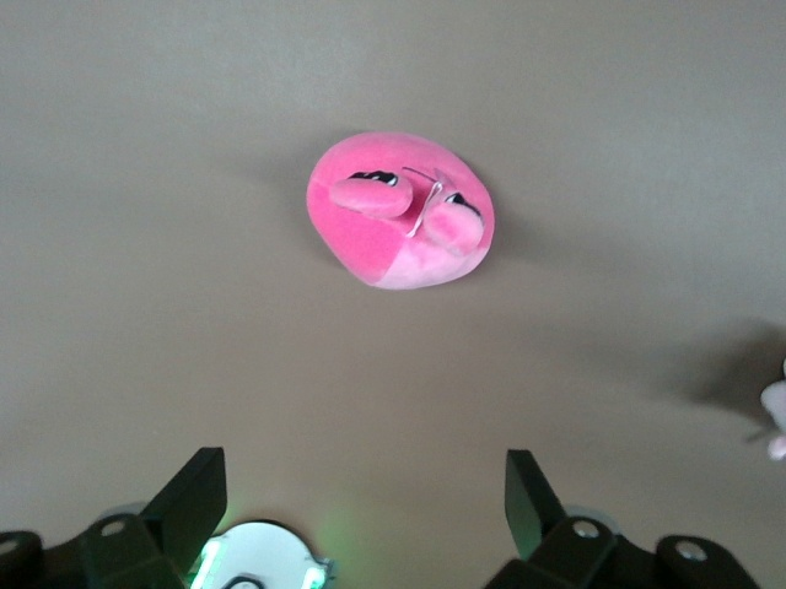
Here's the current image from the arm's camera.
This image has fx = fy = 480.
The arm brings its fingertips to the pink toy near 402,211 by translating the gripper 1 inch to the right, 4 inches up and 8 inches forward.
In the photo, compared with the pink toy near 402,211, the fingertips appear lower.
